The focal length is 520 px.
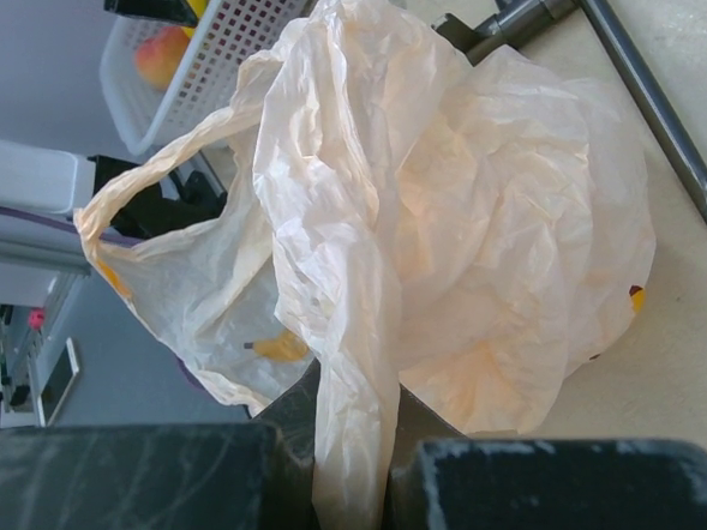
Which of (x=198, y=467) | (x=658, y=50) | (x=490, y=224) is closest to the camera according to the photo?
(x=198, y=467)

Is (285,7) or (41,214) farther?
(285,7)

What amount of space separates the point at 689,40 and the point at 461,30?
5.07 inches

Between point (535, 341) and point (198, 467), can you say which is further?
point (535, 341)

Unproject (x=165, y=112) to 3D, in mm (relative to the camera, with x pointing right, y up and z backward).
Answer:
(-181, 147, -501)

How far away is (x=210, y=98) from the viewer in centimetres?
53.5

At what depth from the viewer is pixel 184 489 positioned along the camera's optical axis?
0.103 ft

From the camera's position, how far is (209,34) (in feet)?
1.581

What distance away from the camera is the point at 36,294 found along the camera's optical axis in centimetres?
107.8

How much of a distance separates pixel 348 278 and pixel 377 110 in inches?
1.79

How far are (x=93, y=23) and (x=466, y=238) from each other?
69.4cm

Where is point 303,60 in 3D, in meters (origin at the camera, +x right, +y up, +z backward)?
(-0.012, 0.049, -0.124)

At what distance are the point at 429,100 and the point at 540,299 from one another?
79 millimetres

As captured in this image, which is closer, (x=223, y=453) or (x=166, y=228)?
(x=223, y=453)

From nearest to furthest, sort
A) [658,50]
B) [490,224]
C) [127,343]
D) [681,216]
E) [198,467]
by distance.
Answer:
[198,467] < [490,224] < [681,216] < [658,50] < [127,343]

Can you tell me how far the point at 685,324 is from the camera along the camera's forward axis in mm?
264

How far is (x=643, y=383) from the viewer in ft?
0.895

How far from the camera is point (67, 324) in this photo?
2.834 ft

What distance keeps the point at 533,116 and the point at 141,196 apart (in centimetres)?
41.5

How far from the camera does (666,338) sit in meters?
0.269

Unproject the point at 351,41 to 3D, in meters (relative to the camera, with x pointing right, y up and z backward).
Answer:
(-0.001, 0.054, -0.126)

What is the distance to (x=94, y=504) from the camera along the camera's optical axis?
0.102 ft

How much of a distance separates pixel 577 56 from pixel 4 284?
1.077 metres
